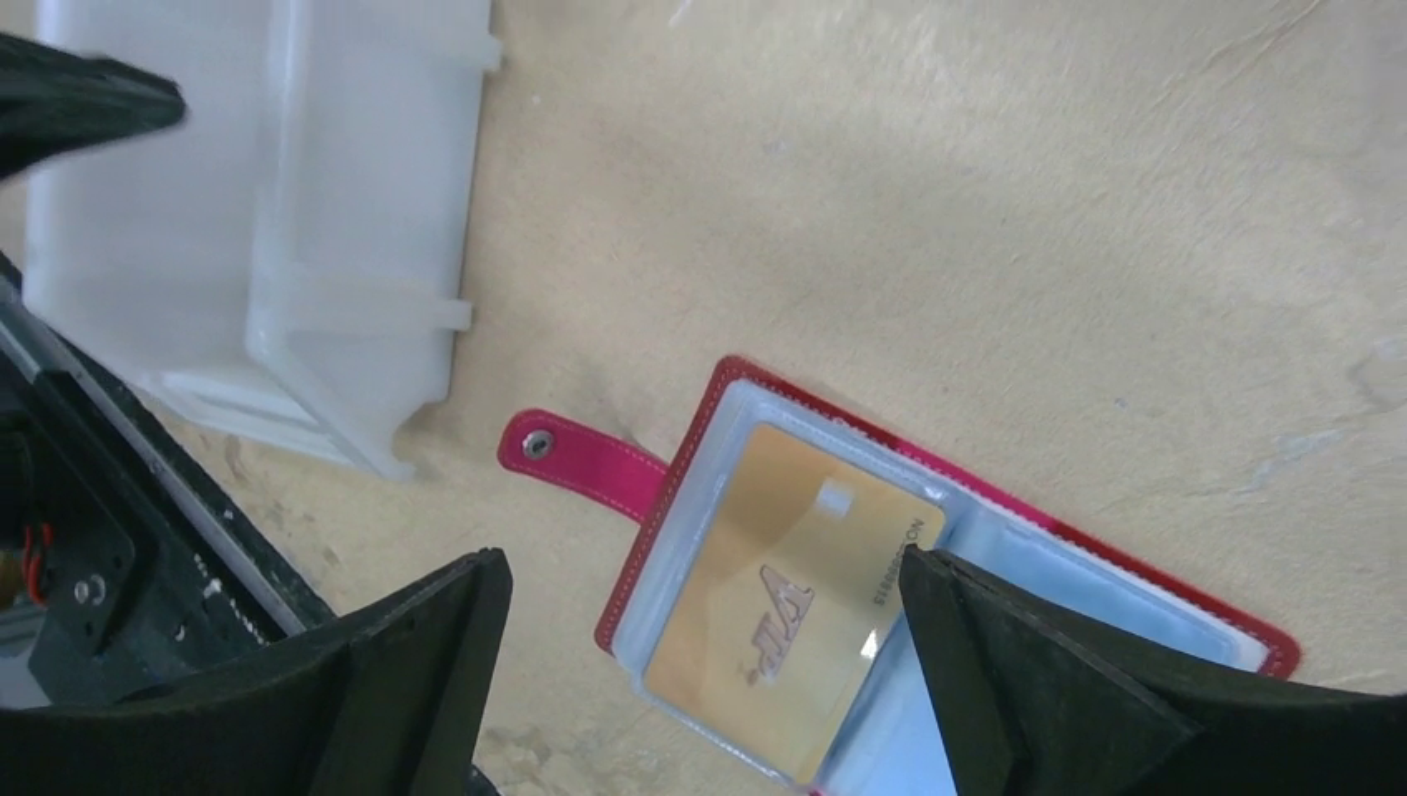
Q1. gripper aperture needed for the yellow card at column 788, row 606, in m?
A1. I'd estimate 0.053 m.

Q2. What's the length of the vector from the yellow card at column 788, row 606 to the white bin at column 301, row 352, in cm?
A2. I'd say 15.0 cm.

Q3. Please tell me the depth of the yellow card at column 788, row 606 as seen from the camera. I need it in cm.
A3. The camera is 19.2 cm from the yellow card at column 788, row 606.

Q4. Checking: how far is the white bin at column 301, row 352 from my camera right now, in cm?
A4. It's roughly 19.7 cm from the lens.

